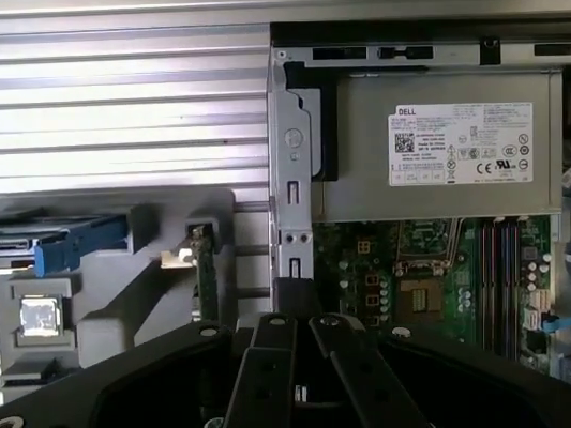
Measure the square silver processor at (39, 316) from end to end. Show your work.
Real size ~ 3.5 cm
Edges: (20, 316), (61, 316)
Apparent size = 61 - 20 = 41 px
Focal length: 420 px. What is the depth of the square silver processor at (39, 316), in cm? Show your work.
Distance from the camera = focal length * real size / apparent size = 420 * 3.5 / 41 = 35.9 cm
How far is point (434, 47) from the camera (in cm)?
21.1
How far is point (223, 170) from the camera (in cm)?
37.8
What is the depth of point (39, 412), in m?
0.077
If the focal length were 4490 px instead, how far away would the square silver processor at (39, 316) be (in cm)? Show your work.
Distance from the camera = focal length * real size / apparent size = 4490 * 3.5 / 41 = 383.3 cm
